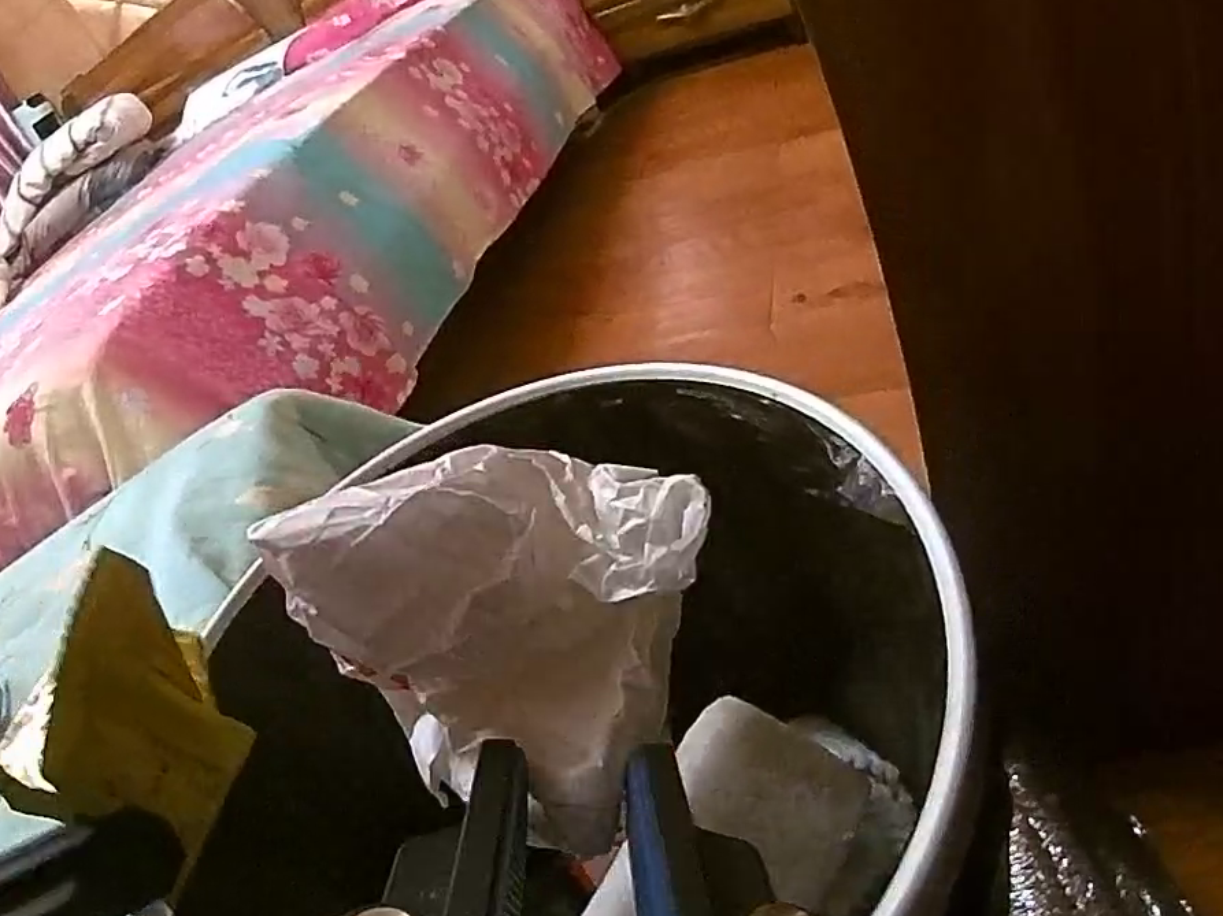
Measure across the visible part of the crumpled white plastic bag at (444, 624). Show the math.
Physical size ≈ 5.6 cm
Opposite edges: (282, 590), (669, 673)
Size in pixels = √((669 - 282)² + (673 - 590)²) = 396 px
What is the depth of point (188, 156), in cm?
151.2
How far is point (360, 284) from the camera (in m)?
0.98
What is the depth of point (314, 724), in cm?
23.0
